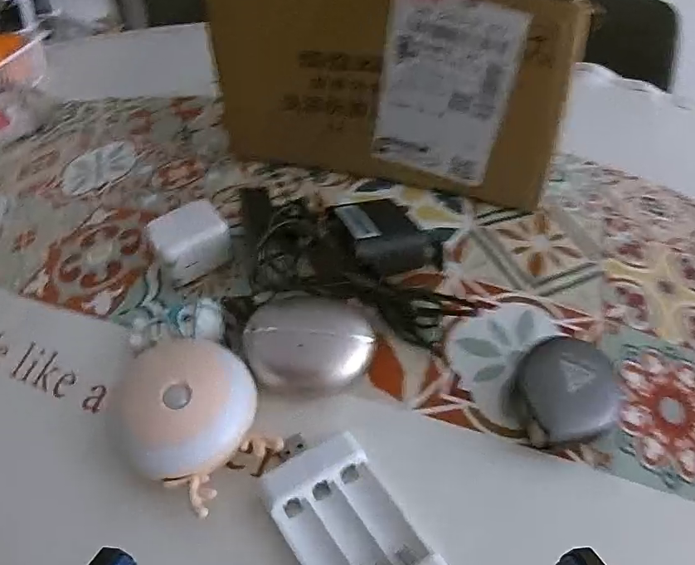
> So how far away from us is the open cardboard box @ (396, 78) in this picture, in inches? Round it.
12 in.
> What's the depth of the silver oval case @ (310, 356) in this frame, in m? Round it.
0.22 m.
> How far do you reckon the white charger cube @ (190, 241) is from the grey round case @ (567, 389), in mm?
213 mm.
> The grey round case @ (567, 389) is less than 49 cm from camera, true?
Yep.
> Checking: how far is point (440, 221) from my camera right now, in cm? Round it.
34 cm.
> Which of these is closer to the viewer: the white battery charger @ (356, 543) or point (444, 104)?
The white battery charger @ (356, 543).
